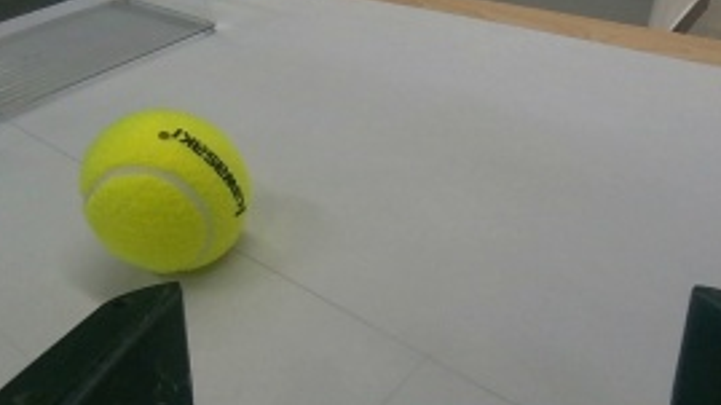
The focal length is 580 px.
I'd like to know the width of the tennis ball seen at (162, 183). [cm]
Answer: 6.3 cm
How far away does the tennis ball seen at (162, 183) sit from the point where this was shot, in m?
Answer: 0.214 m
